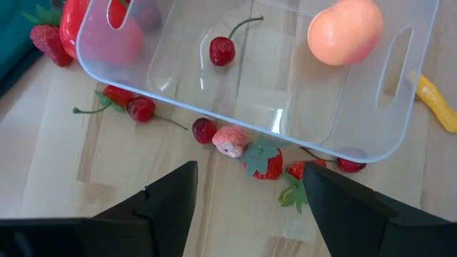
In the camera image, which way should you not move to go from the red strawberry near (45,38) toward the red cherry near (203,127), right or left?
Left

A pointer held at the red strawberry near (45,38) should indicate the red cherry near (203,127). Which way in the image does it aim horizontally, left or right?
Right

